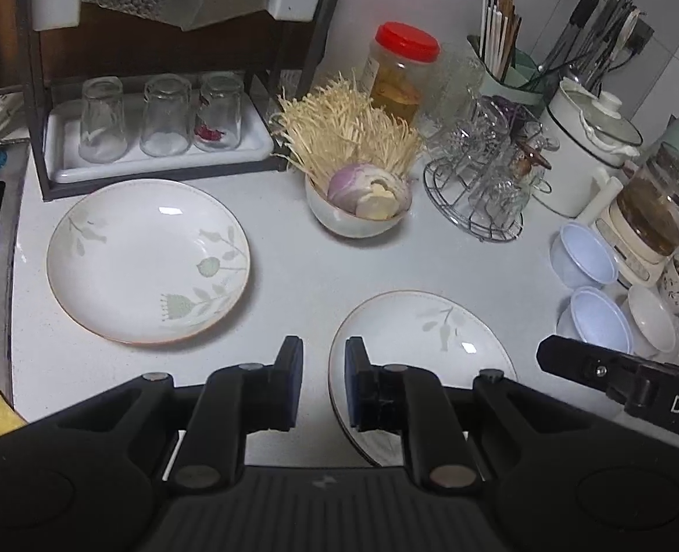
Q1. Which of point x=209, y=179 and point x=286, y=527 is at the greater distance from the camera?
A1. point x=209, y=179

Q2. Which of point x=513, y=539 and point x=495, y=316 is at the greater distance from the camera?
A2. point x=495, y=316

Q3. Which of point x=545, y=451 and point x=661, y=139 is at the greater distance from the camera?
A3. point x=661, y=139

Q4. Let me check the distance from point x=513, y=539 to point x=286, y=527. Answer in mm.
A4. 30

